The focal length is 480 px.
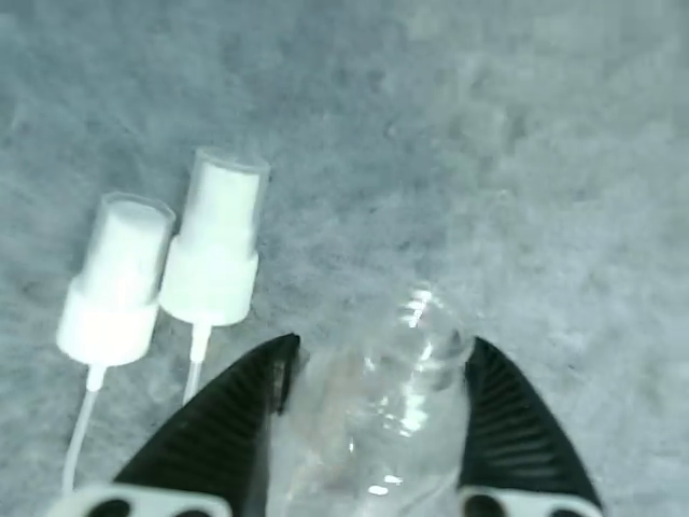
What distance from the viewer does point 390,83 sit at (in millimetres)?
124

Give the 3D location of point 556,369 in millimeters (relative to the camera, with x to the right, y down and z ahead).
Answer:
(63, 35, 154)

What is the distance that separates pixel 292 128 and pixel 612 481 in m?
0.161

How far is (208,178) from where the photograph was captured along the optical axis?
120 millimetres

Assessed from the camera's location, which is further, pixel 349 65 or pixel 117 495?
pixel 349 65

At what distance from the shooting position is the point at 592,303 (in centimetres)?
14.6

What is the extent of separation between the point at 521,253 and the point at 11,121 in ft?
0.465

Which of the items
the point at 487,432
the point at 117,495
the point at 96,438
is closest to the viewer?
the point at 117,495

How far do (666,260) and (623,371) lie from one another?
0.124 feet

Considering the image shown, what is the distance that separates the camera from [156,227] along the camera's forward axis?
12.4 centimetres

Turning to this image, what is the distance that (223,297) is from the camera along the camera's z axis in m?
0.124

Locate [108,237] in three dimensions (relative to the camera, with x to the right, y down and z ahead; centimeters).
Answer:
(-6.2, -0.5, 12.1)

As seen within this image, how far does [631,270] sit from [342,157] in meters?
0.090

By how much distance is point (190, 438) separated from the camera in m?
0.087

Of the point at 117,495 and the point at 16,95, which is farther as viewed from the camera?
the point at 16,95

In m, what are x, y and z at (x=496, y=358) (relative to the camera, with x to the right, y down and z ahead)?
(0.033, 0.023, 0.114)

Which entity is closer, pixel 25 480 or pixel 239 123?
pixel 239 123

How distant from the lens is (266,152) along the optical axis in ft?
0.423

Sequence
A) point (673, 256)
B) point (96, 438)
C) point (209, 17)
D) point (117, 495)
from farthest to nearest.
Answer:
point (96, 438), point (673, 256), point (209, 17), point (117, 495)

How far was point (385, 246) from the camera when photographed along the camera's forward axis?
13.8 cm

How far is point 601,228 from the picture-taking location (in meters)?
0.138

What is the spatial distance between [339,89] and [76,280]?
84 mm

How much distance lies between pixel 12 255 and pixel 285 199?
0.080 m
